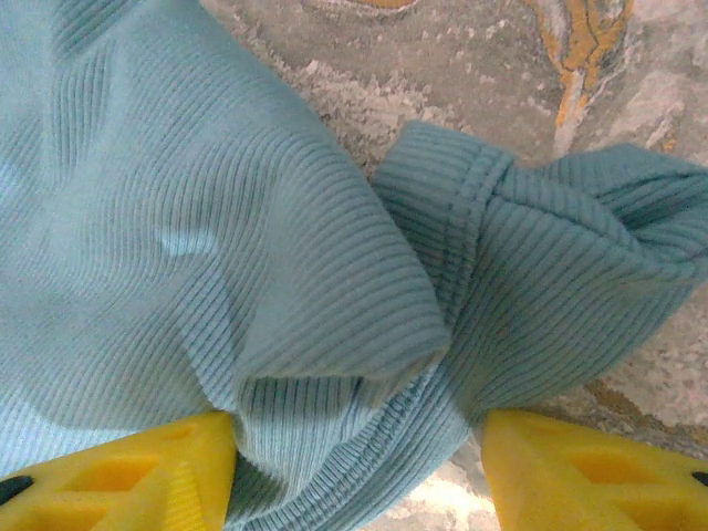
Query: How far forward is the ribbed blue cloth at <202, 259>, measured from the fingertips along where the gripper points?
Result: 0.018 m
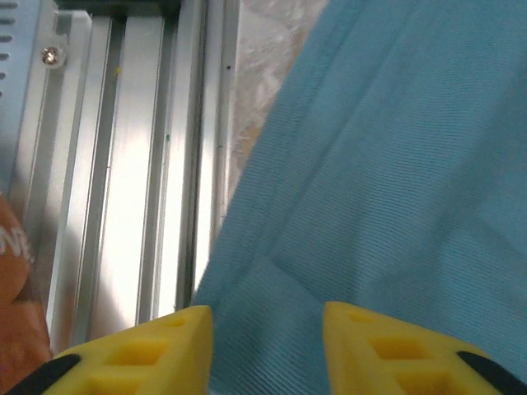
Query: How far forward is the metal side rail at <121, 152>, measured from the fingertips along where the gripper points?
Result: 0.090 m
